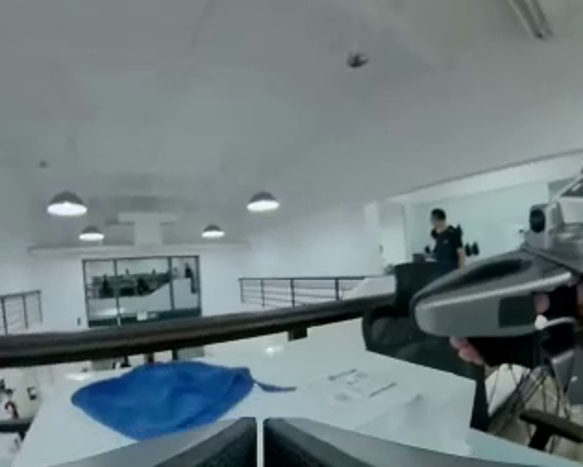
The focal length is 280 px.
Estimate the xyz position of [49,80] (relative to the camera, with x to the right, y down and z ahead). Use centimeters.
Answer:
(-238.6, -170.1, 212.9)

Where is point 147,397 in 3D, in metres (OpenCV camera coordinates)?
(-0.130, 0.148, 0.204)

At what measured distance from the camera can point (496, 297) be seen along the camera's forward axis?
0.149 meters

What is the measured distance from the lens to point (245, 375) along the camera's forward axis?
0.267 m

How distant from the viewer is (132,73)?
2.472 meters

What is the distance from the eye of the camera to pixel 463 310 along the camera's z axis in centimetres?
16.1

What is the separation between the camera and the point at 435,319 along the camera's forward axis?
0.572 feet

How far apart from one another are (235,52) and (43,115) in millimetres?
2328

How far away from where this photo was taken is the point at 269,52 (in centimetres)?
251.9

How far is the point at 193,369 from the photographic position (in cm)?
26.2

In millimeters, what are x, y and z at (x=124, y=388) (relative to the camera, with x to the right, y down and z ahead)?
(-161, 149, 215)

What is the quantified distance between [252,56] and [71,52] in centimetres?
174.6

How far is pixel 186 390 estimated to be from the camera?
0.222 meters

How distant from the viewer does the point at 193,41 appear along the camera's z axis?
7.624ft
